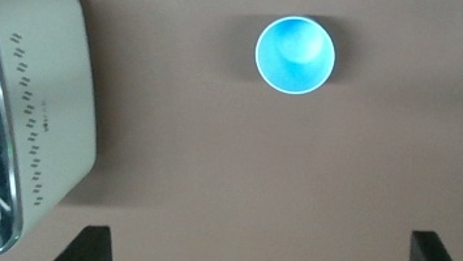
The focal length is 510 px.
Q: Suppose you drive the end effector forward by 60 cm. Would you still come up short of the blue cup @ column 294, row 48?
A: Nope.
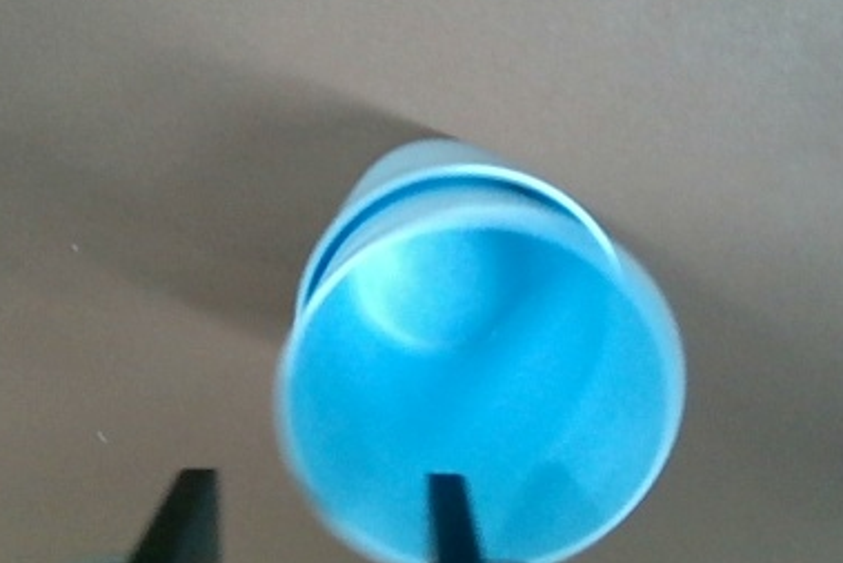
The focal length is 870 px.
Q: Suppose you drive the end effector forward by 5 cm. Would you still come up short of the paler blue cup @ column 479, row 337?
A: Yep.
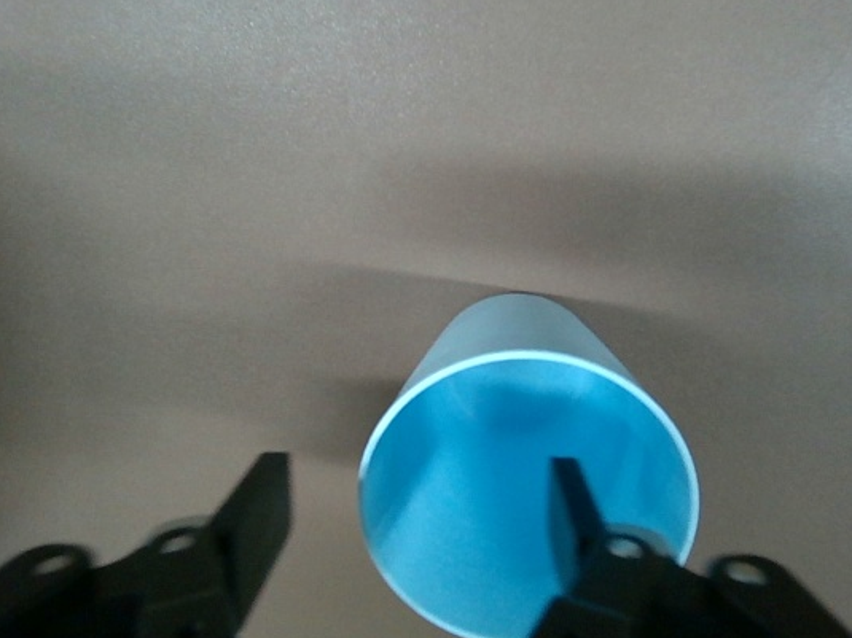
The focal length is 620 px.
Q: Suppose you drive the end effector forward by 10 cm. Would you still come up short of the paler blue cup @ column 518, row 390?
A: Nope.
